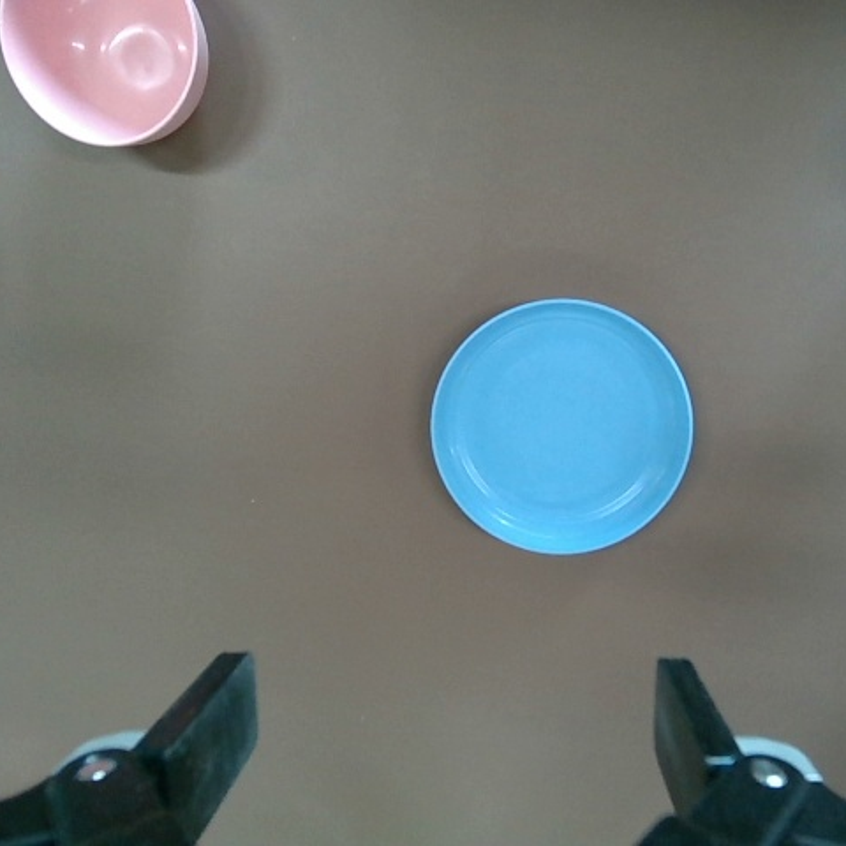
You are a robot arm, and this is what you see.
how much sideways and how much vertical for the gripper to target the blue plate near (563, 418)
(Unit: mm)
59 to the right / 22 up
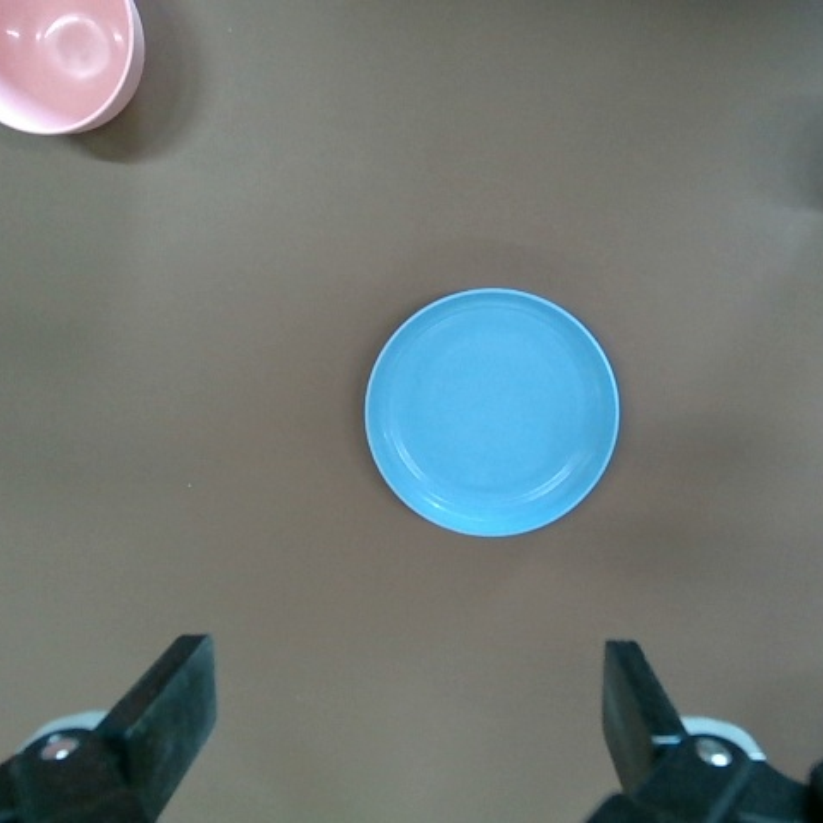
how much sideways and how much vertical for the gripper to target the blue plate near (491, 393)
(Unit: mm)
41 to the right / 33 up
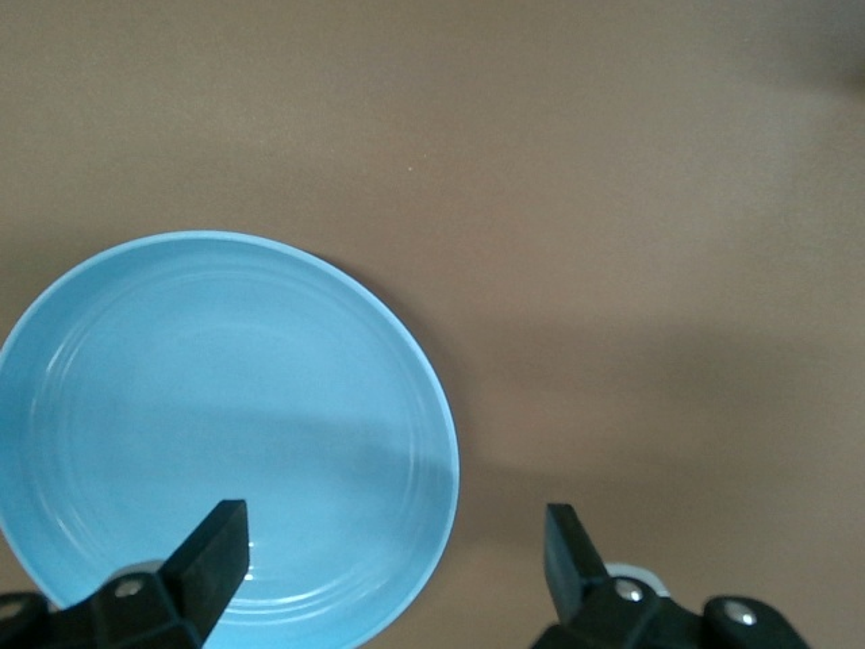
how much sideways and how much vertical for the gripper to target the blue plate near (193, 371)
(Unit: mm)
96 to the left / 32 up
